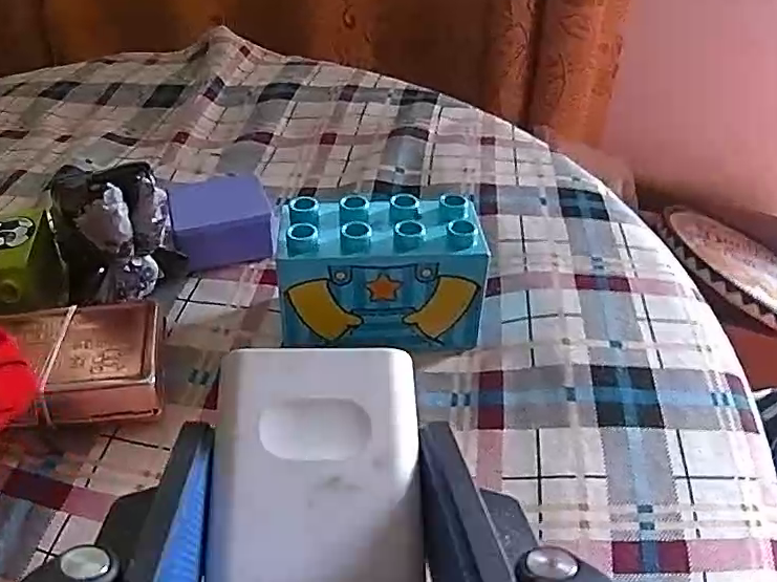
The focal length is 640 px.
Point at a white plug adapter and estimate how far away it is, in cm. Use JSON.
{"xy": [318, 476], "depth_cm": 10.4}
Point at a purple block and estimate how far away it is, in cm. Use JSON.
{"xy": [221, 203], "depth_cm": 24.5}
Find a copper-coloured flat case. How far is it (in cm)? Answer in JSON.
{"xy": [95, 361], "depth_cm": 18.1}
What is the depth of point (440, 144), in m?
0.300
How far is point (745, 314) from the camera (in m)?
0.513
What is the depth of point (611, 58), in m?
0.611
